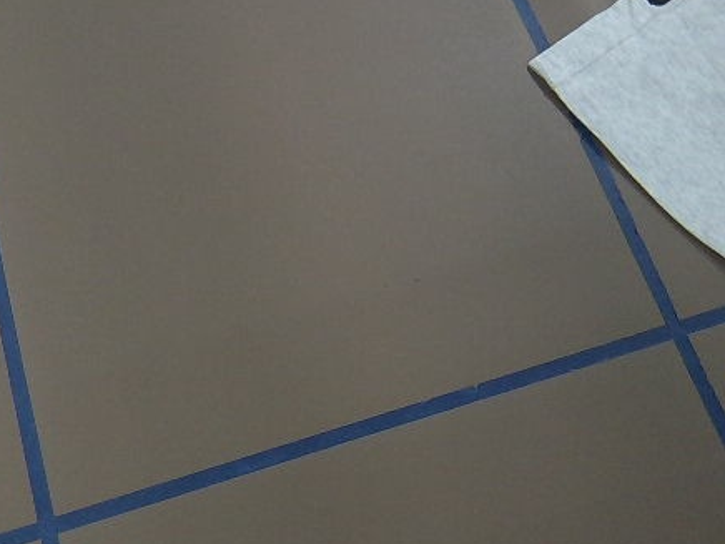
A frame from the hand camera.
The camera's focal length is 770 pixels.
Depth of point (64,408) from the viewer?
46.3 centimetres
Find the depth of point (217,360).
47.8 centimetres
Guess how far point (140,310) is from the lens.
48.6 centimetres
Give me the depth of point (212,137).
53.0 centimetres
